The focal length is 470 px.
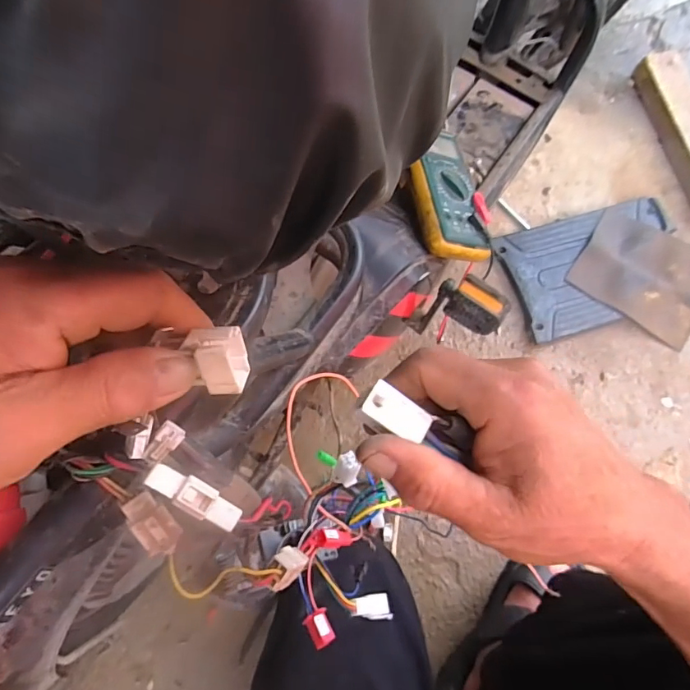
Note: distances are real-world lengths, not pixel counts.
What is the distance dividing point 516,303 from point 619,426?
0.28 m

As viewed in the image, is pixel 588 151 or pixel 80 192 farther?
pixel 588 151

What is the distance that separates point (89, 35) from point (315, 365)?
33.5 centimetres

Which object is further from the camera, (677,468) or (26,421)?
(677,468)

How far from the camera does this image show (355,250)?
1.219ft

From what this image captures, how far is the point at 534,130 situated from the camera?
670 millimetres

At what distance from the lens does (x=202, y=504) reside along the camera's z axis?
0.20 metres

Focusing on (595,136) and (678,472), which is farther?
(595,136)

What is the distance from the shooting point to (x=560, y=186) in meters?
0.98

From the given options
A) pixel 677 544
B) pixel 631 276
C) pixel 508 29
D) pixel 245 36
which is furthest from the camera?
pixel 631 276

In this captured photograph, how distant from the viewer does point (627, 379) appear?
837 mm

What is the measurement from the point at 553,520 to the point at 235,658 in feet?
2.21

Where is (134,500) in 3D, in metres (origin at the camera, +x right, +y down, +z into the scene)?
(-0.097, 0.071, 0.215)

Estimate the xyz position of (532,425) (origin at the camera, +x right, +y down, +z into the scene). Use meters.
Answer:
(0.074, 0.032, 0.186)

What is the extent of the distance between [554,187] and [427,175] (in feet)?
1.83

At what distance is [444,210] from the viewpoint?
0.54 m

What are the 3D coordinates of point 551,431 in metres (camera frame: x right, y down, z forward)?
(0.082, 0.035, 0.187)

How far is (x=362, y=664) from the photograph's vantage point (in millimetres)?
456

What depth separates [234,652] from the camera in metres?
0.69

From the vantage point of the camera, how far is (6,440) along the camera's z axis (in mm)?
141

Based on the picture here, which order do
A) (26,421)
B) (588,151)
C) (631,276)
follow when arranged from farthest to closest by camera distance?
(588,151) > (631,276) > (26,421)

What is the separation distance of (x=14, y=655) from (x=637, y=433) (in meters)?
0.89

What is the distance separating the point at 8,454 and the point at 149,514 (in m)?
0.09
